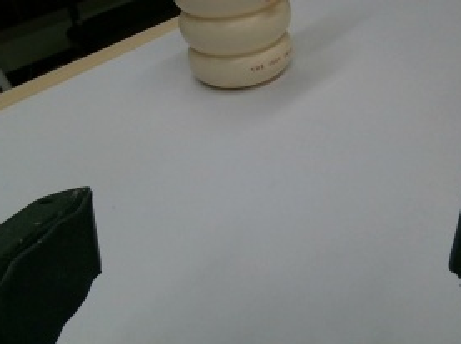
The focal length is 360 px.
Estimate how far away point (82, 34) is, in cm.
100.0
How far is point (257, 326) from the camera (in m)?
0.176
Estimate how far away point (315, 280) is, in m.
0.191
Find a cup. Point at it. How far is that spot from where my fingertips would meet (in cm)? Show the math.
Where the fingertips would meet: at (281, 206), depth ≈ 11.2 cm
Cup: at (233, 45), depth ≈ 30.3 cm
Forward = object depth - fingertip depth = 30.3 - 11.2 = 19.1 cm
Right of the fingertips ≈ -2.3 cm
Down from the fingertips ≈ -13.2 cm
Distance = √(forward² + right² + down²) = √(19.1² + (-2.3)² + (-13.2)²) = 23.3 cm
